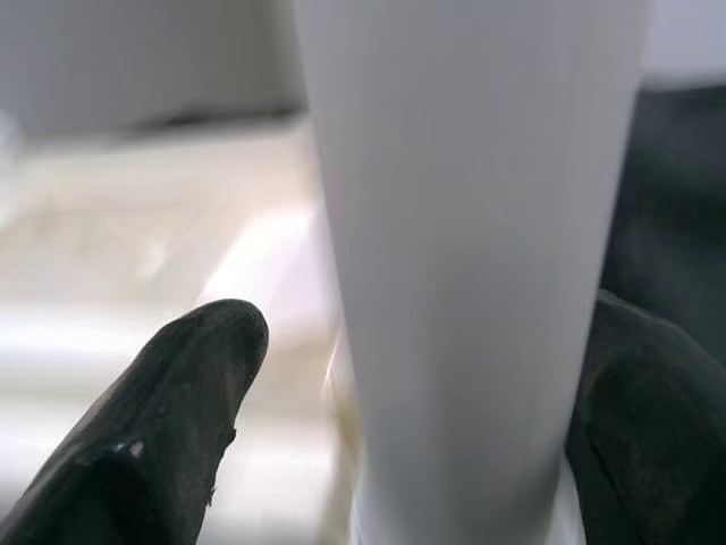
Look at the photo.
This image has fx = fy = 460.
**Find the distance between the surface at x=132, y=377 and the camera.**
around 6.6 centimetres

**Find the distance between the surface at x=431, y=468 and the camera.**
around 6.8 centimetres

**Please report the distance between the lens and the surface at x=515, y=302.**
around 5.8 centimetres

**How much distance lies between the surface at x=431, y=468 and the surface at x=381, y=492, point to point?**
around 1.3 centimetres

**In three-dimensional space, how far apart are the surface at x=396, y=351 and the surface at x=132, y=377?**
around 3.8 centimetres

